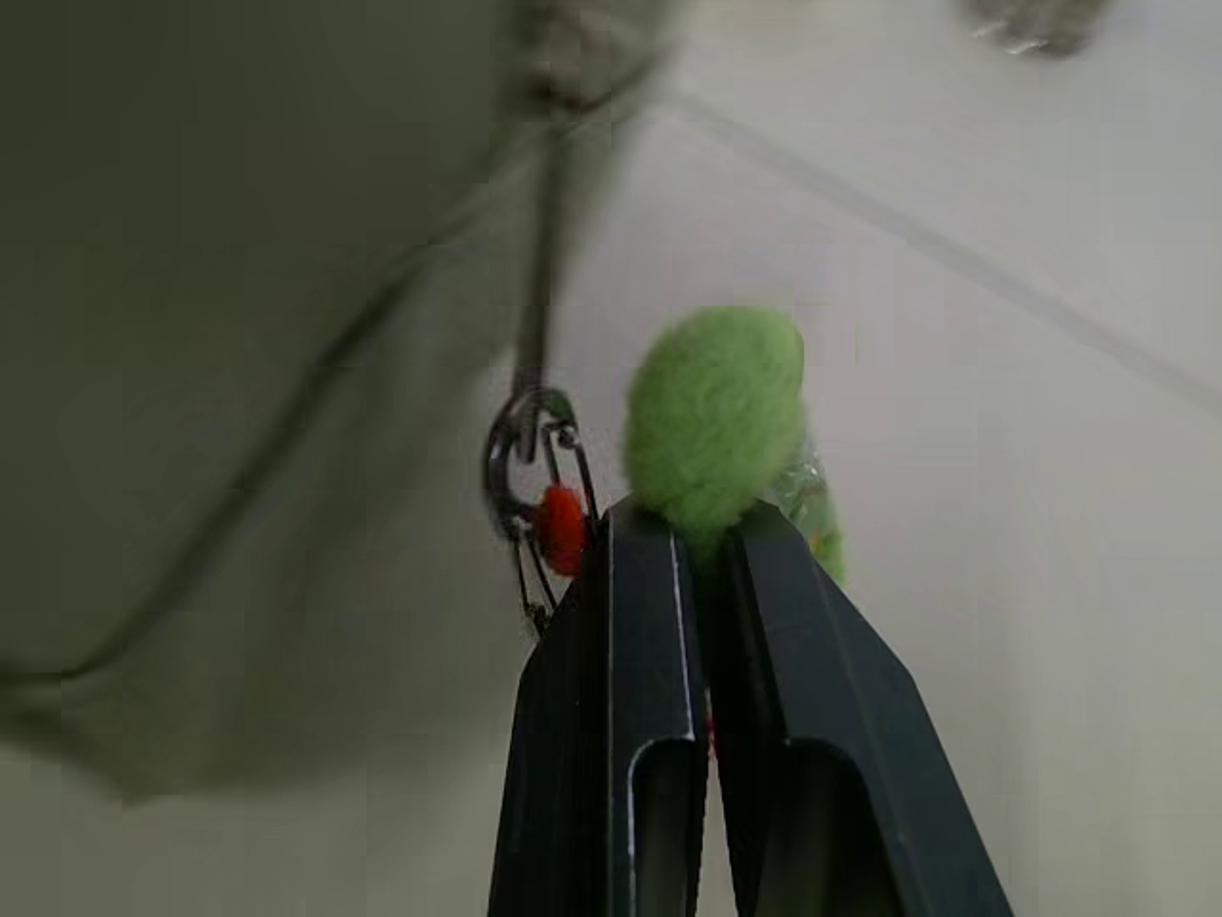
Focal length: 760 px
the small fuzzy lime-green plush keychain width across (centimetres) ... 2.1
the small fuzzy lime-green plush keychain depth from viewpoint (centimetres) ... 8.4
